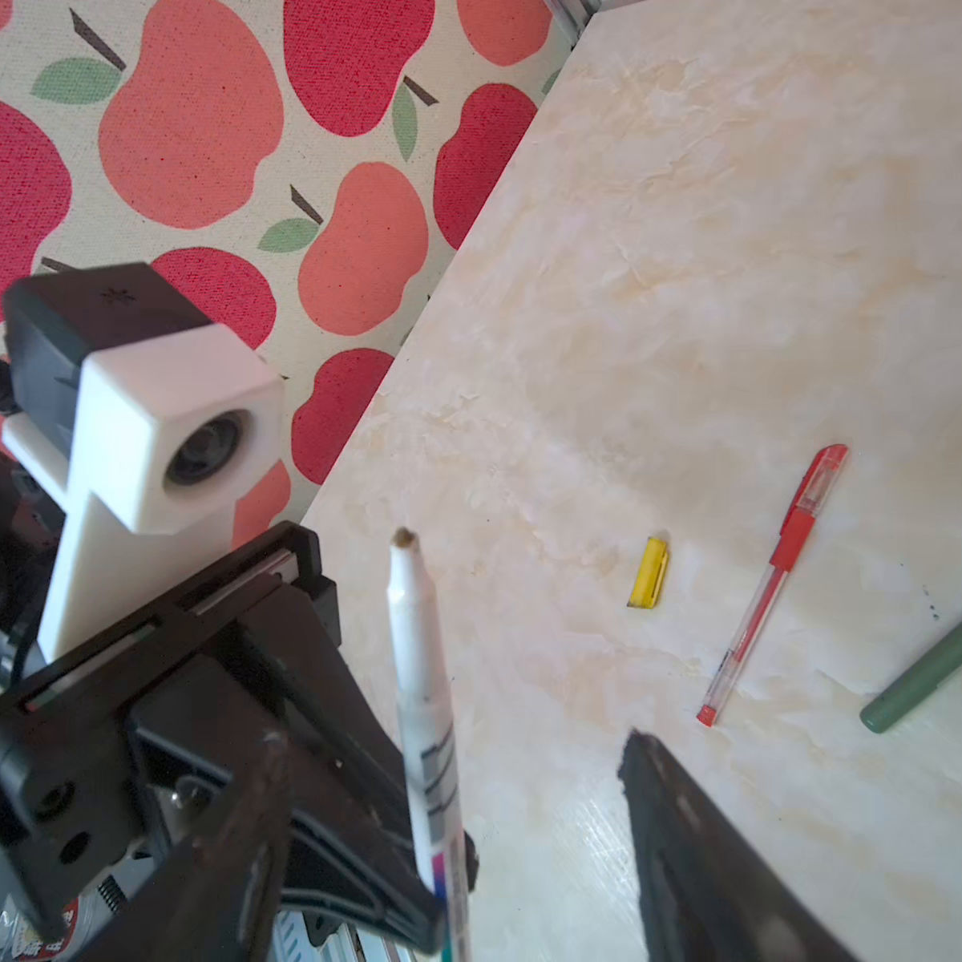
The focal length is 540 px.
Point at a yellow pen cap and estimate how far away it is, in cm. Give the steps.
Position in the image: (649, 572)
Opposite edges: (641, 608), (665, 535)
Span in pixels = √((665 - 641)² + (608 - 535)²) = 77 px
Real span ≈ 4.4 cm
Distance from the camera = focal length × real span / span in pixels = 540 × 4.4 / 77 = 30.9 cm
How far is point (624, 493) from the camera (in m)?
0.362
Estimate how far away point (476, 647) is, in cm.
40.2
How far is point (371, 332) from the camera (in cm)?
67.2
